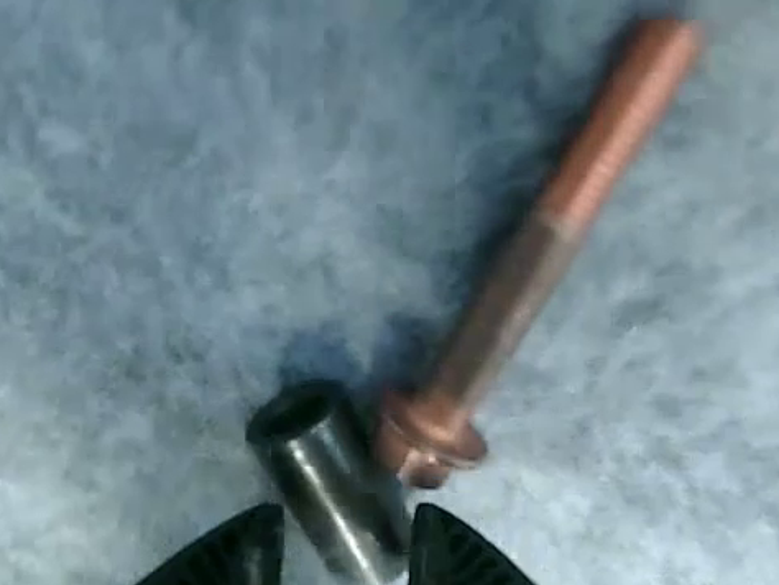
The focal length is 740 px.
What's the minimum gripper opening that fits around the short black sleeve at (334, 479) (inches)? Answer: ~0.7 in.
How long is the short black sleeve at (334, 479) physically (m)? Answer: ~0.038 m.
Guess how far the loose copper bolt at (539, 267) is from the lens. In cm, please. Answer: ~11.1 cm.
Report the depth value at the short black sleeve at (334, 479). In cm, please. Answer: ~11.7 cm.
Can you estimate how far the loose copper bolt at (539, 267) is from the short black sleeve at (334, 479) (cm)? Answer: ~4.5 cm.
